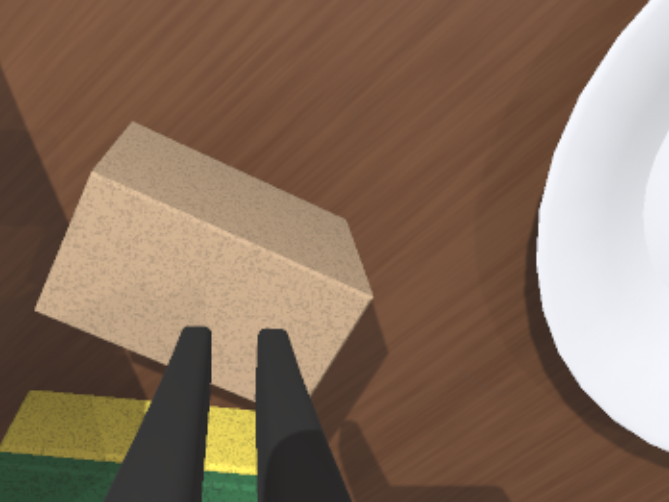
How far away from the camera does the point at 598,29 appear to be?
0.171 metres

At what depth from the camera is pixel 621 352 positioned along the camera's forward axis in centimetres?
19.9

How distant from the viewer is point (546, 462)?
0.236 meters

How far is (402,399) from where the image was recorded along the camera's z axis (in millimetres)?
218

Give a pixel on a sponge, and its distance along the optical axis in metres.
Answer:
[74,477], 0.174 metres

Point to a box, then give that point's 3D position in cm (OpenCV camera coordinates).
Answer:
(204, 262), at (-3.0, 0.2, 13.5)

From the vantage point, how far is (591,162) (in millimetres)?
170

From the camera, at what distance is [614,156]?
17.5 centimetres

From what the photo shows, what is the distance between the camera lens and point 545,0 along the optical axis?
16.6 centimetres
